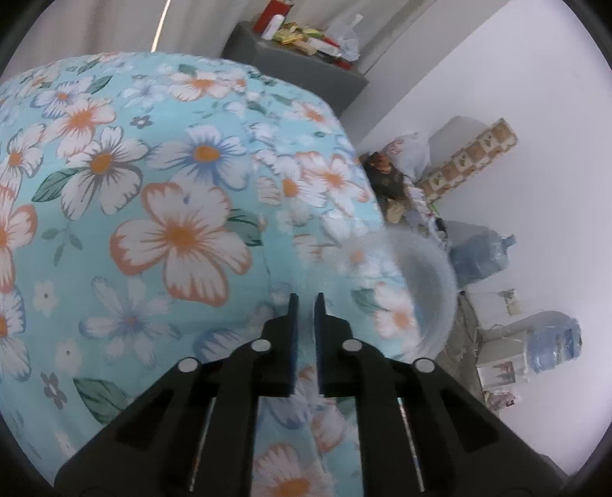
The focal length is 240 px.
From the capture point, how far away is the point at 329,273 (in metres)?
0.160

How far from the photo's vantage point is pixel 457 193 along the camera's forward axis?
1236 millimetres

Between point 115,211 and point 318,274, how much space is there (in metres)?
0.129

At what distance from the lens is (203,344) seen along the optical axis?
0.092m

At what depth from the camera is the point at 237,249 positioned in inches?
4.89

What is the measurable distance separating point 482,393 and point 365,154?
5.687ft

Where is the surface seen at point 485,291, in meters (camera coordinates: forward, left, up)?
(1.191, -1.161, -0.310)

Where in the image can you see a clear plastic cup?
(417,291)

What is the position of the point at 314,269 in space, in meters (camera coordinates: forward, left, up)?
(0.154, -0.005, -0.017)

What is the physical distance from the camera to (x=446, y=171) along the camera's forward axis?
1117mm

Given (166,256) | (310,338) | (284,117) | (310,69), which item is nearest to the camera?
(166,256)

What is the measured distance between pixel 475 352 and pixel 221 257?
5.392 ft

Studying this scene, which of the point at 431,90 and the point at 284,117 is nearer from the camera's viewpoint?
the point at 284,117

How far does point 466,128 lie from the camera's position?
109.8 centimetres

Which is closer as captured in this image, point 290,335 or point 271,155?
point 290,335

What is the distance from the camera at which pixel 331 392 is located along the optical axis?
66mm

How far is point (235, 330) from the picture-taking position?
4.09 inches

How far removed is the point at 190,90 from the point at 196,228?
0.452 feet
